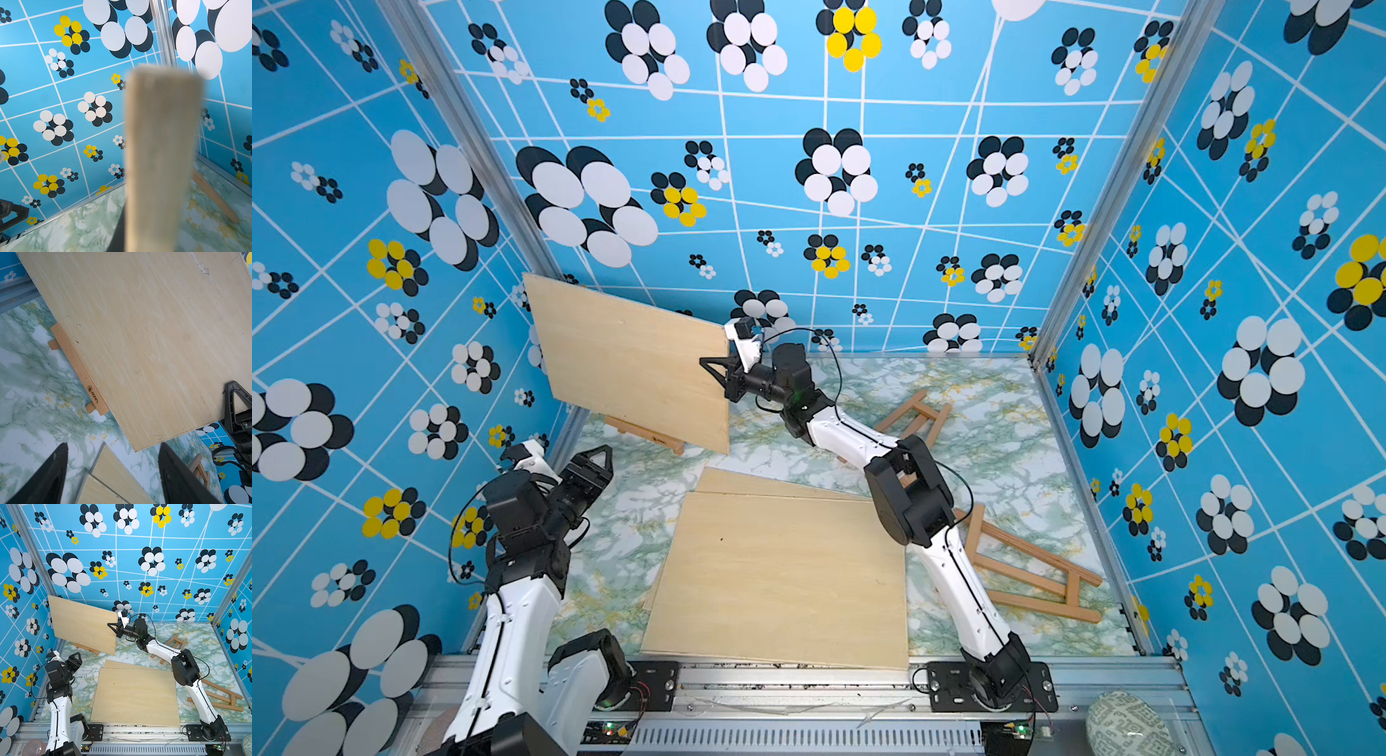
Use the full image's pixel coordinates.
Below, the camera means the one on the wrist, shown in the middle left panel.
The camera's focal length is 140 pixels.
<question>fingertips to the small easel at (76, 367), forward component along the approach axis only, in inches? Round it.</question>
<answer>8 inches.</answer>
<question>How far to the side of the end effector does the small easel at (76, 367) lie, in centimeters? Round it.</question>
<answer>Left 7 centimeters.</answer>
